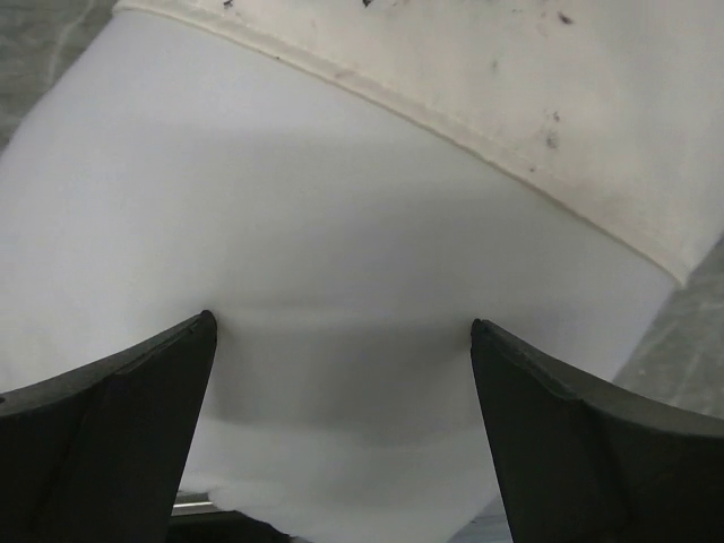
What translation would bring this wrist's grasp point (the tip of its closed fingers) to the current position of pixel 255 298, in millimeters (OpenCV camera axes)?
(-29, -10, -1)

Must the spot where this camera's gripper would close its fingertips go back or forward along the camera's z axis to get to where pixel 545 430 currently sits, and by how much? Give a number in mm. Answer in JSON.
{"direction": "back", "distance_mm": 59}

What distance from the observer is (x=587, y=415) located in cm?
7.4

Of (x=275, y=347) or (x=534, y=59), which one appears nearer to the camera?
(x=534, y=59)

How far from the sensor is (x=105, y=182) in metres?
0.148

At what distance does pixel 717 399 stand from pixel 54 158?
0.518 metres

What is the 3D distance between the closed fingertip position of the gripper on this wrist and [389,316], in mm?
16

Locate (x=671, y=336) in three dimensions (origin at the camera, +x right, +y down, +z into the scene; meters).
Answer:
(0.270, 0.054, 0.380)

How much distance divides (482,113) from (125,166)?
11.6 centimetres

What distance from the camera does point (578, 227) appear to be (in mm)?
145

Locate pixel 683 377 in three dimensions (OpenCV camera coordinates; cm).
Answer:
(28.7, 9.1, 38.8)

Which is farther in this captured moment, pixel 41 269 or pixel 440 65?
pixel 41 269

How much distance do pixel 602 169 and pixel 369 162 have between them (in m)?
0.075

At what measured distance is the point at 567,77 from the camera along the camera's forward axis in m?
0.135

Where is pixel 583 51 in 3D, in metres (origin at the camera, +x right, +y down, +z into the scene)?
(0.069, -0.069, 0.135)

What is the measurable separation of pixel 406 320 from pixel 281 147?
7.0cm

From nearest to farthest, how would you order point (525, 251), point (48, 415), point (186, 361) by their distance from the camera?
point (48, 415) → point (186, 361) → point (525, 251)

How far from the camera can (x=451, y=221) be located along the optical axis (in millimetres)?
141

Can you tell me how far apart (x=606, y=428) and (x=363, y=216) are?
0.091m

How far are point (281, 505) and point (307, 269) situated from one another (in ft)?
0.372

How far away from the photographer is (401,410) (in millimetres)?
169

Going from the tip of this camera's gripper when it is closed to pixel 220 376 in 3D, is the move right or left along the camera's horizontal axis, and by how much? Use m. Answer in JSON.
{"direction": "left", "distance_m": 0.045}

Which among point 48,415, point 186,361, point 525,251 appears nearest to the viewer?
point 48,415

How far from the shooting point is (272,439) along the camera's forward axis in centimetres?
17.2

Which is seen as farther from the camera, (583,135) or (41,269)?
(41,269)

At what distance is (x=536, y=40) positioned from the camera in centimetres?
13.3

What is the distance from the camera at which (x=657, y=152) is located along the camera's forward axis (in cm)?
14.2
